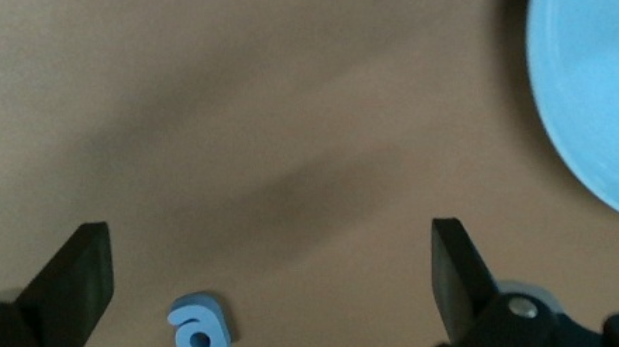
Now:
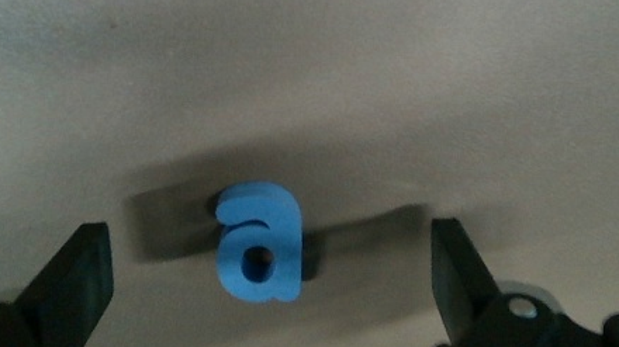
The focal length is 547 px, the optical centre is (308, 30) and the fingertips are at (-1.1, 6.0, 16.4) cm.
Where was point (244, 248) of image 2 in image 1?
[189, 334]
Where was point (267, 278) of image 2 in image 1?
out of view
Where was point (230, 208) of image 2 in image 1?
[177, 314]
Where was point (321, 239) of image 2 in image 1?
[237, 319]
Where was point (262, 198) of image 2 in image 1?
[197, 306]
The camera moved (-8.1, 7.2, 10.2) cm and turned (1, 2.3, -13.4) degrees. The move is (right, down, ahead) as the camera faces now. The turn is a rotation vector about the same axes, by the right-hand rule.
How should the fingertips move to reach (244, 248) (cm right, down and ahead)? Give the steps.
Same point in image 1: (189, 334)
Lens distortion: small
Corrected for the turn = (189, 334) rotated by (-1, -2.3, 13.4) degrees = (95, 311)
Shift in x = 95 - 244 = -149 px
Pixels from centre = 95 - 308 = -213 px
Depth = (focal length * move right - pixels from centre * move ahead) / shift = (547 * (-8.1) - (-213) * 10.2) / (-149) = (-4430.7 - (-2172.6)) / (-149) = -2258.1 / (-149) = 15.2 cm
Right of the camera = (x - centre x) * depth / focal length = (244 - 308) * 15.2 / 547 = -1.8 cm
Down from the camera = (y - centre y) * depth / focal length = (248 - 30) * 15.2 / 547 = 6.1 cm
From the fingertips = (right, down, depth) - fingertips = (-1.8, 6.1, 15.2) - (-1.1, 6.0, 16.4) = (-0.7, 0.1, -1.2) cm
Is that point where the fingertips would close? yes
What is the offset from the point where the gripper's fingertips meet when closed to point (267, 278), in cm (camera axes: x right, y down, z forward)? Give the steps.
Same point in image 1: out of view, so can't triangulate
Depth by eye: about 15.2 cm
Right of the camera = (x - centre x) * depth / focal length = (267 - 308) * 15.2 / 547 = -1.1 cm
Down from the camera = (y - centre y) * depth / focal length = (278 - 30) * 15.2 / 547 = 6.9 cm
From the fingertips = (right, down, depth) - fingertips = (-1.1, 6.9, 15.2) - (-1.1, 6.0, 16.4) = (0.0, 0.9, -1.2) cm
Is that point where the fingertips would close? yes
